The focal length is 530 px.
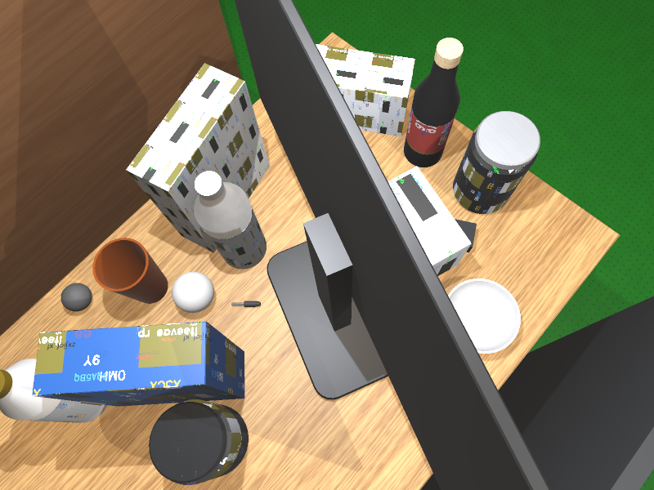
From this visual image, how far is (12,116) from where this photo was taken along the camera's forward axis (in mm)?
953

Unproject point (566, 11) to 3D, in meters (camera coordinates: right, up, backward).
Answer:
(0.829, 0.809, -1.836)

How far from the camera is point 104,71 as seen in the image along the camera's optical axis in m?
1.045

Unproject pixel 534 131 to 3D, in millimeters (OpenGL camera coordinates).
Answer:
(256, 140, -656)

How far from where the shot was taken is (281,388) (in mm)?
711

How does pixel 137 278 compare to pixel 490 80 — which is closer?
pixel 137 278

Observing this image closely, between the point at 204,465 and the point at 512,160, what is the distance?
19.45 inches

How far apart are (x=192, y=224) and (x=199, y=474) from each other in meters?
0.293

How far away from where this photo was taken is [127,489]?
2.217 feet

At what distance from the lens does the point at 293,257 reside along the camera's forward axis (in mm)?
761

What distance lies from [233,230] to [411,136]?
0.296 m

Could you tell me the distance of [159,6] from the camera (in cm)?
104.4

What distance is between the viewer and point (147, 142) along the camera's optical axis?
602 mm

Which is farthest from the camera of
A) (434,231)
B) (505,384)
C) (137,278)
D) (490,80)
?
(490,80)

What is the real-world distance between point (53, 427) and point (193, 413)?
25.9 centimetres

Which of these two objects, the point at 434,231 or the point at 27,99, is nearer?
the point at 434,231

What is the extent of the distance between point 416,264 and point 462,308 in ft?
1.628

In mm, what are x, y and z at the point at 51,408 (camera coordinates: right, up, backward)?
(-305, -181, -587)

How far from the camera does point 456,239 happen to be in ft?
2.211

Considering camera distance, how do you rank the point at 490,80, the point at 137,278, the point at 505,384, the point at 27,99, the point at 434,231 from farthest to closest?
1. the point at 490,80
2. the point at 505,384
3. the point at 27,99
4. the point at 137,278
5. the point at 434,231

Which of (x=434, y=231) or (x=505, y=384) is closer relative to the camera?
(x=434, y=231)

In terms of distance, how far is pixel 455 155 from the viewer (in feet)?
2.683

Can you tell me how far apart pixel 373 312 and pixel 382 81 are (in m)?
0.398
